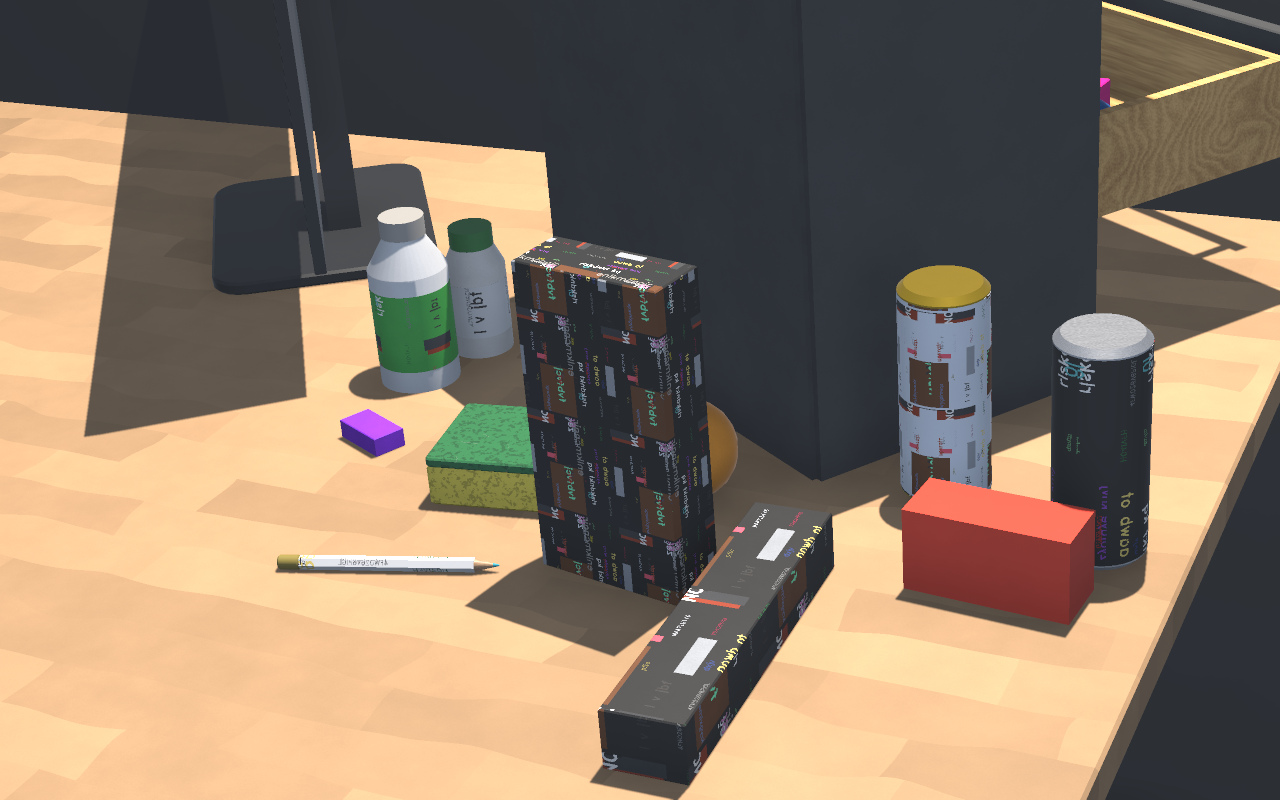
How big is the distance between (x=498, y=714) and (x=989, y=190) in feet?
1.440

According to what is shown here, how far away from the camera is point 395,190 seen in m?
1.792

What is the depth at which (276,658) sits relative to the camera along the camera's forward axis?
119.6cm

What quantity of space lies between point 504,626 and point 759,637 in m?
0.154

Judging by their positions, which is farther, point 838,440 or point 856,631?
point 838,440

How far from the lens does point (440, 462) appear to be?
1320 millimetres

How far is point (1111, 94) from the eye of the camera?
1.581m

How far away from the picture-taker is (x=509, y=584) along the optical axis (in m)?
1.247

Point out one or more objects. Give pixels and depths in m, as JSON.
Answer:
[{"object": "box", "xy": [716, 644], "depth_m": 1.111}]

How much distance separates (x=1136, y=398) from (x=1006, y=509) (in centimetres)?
9.0

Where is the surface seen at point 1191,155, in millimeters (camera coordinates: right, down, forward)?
(353, -156, 1419)

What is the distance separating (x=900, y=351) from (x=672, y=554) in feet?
0.596

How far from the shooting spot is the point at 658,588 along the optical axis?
1215 mm

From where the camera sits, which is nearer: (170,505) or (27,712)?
(27,712)

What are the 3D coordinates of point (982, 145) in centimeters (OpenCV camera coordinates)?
(20.1, -14.9, 130.0)

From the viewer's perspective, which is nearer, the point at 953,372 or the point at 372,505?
the point at 953,372

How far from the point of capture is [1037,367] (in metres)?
1.390

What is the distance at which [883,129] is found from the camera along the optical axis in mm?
1257
